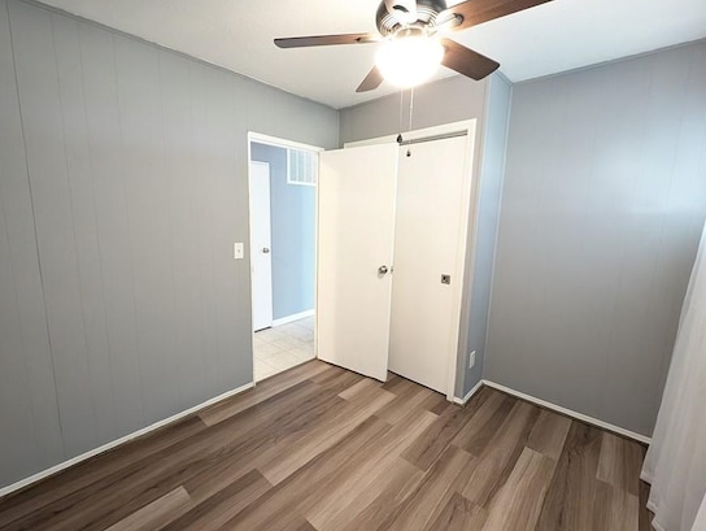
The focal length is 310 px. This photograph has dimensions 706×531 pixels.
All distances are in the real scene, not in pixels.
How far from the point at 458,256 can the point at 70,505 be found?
2558 mm

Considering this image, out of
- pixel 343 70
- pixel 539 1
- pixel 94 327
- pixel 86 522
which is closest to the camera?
pixel 539 1

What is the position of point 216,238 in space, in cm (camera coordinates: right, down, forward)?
(-93, -19, 206)

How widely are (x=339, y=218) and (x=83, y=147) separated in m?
1.73

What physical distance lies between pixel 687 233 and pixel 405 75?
1.83 m

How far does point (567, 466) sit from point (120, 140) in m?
3.04

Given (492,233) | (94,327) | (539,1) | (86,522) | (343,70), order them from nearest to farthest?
(539,1) → (86,522) → (94,327) → (343,70) → (492,233)

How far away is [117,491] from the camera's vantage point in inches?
60.0

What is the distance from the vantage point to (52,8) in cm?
134

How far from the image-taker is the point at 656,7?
1.44 m

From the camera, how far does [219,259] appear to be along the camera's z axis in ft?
6.91

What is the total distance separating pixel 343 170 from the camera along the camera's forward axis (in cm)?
261

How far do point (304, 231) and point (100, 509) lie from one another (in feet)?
10.3

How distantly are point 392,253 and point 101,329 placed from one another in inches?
76.4

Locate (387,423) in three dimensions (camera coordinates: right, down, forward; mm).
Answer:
(224, 1066, 2149)

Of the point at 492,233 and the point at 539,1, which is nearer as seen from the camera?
the point at 539,1

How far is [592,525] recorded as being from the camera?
1509 mm

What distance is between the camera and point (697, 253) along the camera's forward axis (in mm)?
1666

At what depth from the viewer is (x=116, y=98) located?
1569mm

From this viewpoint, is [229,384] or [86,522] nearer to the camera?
[86,522]

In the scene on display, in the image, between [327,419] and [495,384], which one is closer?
[327,419]

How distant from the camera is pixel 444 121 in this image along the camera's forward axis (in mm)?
2229

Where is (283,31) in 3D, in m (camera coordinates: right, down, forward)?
(-0.36, -1.21, 1.58)
